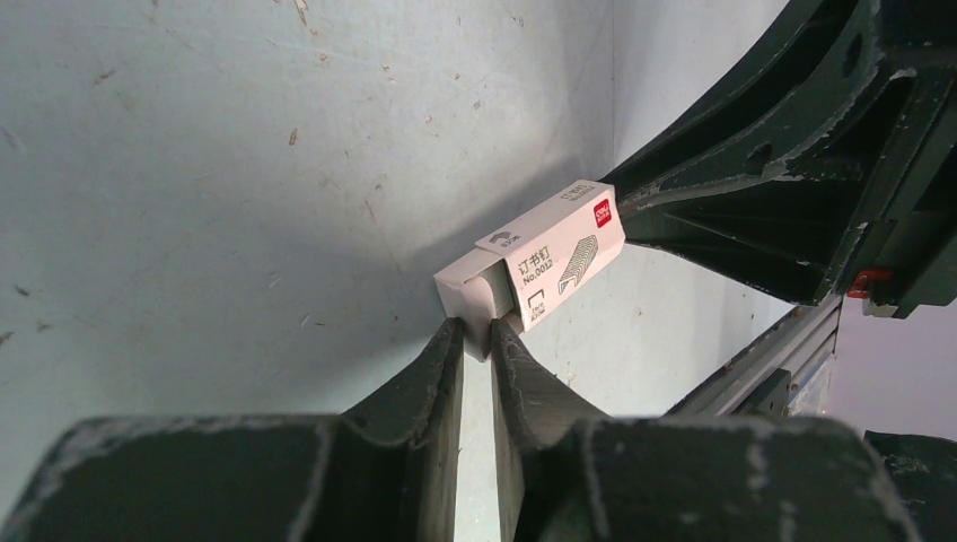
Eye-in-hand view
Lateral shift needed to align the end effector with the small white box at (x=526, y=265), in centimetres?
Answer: right 1.6 cm
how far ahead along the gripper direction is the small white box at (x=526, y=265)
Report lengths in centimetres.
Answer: 1.5 cm
